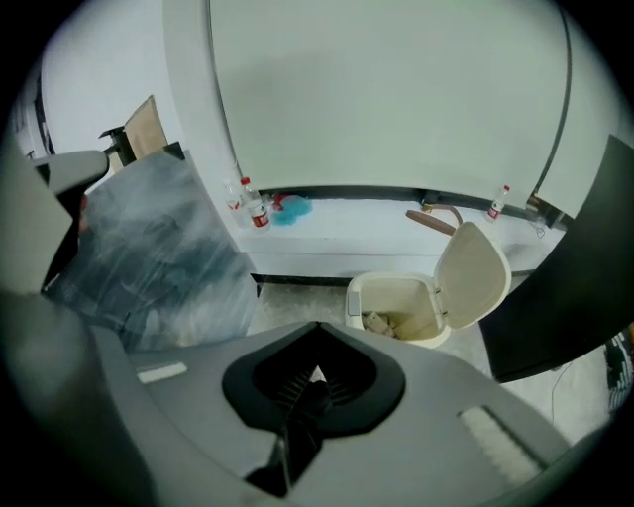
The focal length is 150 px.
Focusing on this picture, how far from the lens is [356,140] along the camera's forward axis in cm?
47.1

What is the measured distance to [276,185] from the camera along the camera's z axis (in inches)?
24.55

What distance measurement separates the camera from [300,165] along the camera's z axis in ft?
1.831

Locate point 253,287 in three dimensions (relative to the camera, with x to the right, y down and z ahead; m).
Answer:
(-0.352, 0.201, 0.747)

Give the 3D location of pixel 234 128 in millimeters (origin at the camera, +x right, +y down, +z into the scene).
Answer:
(-334, -480, 444)

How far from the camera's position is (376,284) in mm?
451

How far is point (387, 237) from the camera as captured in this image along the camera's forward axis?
1.793 feet

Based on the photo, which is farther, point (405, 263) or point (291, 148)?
point (405, 263)

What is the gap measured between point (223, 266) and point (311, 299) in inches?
18.42

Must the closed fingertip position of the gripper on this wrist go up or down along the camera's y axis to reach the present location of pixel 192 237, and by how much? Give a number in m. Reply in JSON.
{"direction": "up", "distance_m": 0.093}

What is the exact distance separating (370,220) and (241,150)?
626 mm

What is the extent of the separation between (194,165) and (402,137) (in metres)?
0.731

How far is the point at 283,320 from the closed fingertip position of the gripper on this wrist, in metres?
0.695

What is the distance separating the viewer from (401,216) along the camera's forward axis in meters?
0.630

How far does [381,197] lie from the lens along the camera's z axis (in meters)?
0.738

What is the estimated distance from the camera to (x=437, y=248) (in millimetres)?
565

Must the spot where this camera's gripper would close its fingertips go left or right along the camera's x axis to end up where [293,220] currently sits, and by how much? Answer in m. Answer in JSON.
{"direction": "left", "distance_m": 0.103}

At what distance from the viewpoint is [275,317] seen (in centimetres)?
71.8

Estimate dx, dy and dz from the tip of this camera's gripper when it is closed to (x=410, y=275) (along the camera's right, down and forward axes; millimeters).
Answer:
(285, 25, 305)

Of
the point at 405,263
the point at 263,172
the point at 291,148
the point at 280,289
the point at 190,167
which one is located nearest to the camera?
the point at 190,167

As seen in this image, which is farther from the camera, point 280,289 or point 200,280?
point 280,289

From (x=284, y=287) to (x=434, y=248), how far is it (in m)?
0.790

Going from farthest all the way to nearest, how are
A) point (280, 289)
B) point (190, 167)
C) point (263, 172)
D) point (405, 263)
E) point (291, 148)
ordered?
point (280, 289)
point (405, 263)
point (263, 172)
point (291, 148)
point (190, 167)

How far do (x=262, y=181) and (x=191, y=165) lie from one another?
0.997ft

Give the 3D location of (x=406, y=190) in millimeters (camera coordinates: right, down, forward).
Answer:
(468, -319, 705)

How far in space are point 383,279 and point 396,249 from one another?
0.735 ft

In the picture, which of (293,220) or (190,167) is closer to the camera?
(190,167)
